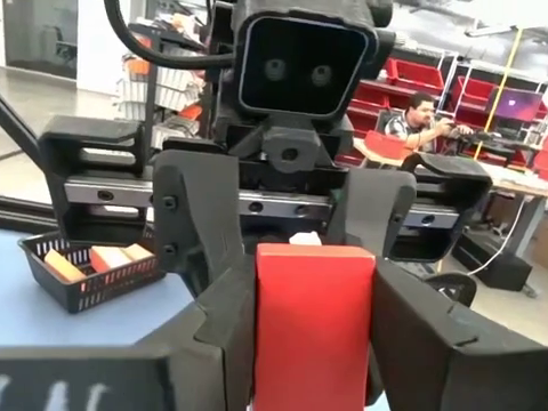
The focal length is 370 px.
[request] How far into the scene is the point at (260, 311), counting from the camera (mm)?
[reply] It's about 88 millimeters away.
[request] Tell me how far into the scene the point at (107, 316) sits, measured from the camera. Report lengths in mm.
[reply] Approximately 399 millimeters.
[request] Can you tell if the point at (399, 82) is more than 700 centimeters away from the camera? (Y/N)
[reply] N
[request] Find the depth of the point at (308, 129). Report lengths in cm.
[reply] Close to 15.6 centimeters.
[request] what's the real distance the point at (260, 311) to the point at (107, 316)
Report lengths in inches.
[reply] That's roughly 14.6 inches.
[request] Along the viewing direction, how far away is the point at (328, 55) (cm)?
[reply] The point at (328, 55) sits about 14.3 centimeters away.
